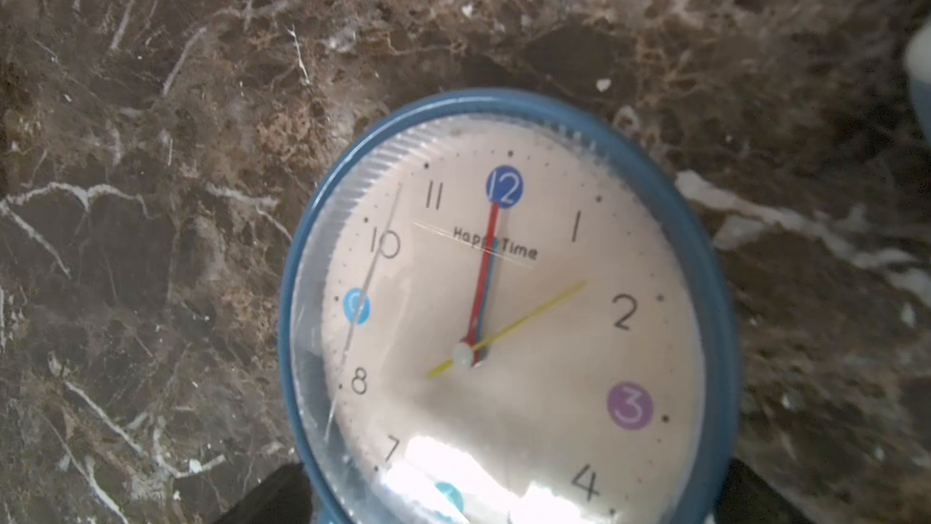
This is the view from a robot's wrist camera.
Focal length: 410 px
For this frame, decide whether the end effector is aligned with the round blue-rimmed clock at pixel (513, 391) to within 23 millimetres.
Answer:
yep
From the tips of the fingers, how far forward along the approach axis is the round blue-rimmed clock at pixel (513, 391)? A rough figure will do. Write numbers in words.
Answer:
seventeen millimetres
